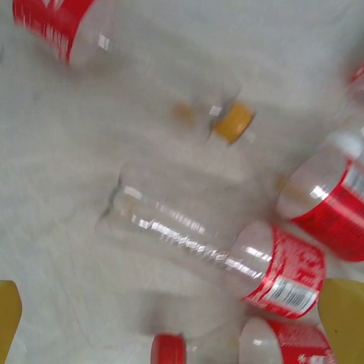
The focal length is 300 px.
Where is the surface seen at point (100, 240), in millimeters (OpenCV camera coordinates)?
(-65, 47, 233)

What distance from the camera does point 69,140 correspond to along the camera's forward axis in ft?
0.767

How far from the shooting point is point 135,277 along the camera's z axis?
0.238 metres

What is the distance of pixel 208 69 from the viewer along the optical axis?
10.73 inches

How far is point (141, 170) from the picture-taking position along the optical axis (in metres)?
0.247

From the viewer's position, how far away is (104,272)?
0.759ft

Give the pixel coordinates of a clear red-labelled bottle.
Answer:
(216,243)

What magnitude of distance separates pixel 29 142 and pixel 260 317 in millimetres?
240

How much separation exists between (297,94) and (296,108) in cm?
1.4

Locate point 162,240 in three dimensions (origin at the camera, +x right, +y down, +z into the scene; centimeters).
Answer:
(-1.6, 4.9, 24.7)

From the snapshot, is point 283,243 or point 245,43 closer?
point 283,243

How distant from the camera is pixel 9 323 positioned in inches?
3.34

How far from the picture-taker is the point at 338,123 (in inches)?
11.18

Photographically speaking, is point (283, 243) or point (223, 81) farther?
point (223, 81)

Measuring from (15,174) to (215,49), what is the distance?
204 millimetres

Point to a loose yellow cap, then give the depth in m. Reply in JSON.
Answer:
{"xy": [234, 122], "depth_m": 0.225}

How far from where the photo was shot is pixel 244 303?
0.854 feet

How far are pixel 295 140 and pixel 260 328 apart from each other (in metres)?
0.171

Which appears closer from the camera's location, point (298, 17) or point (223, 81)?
point (223, 81)
